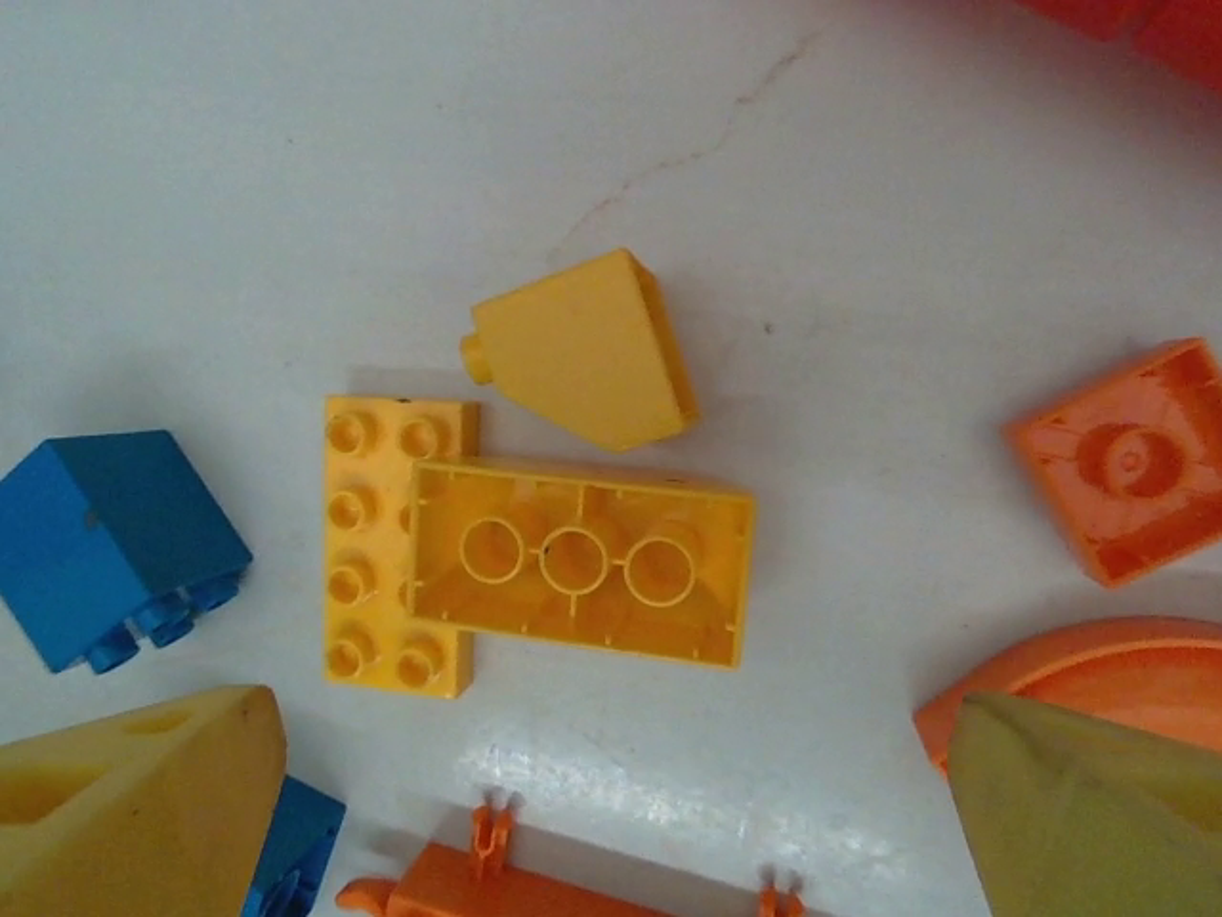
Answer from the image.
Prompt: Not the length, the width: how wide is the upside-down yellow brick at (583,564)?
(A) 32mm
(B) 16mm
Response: A

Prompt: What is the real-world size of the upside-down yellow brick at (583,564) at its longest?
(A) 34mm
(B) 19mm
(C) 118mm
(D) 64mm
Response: D

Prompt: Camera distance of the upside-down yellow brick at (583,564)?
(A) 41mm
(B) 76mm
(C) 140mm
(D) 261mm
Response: C

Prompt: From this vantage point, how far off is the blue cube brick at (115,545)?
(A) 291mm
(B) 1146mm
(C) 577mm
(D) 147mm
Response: D

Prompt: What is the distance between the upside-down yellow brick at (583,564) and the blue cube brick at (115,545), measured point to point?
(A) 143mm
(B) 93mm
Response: B

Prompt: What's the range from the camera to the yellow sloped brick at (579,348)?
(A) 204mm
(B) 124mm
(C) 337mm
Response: B

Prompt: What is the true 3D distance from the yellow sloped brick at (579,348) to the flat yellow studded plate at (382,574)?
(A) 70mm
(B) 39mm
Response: A

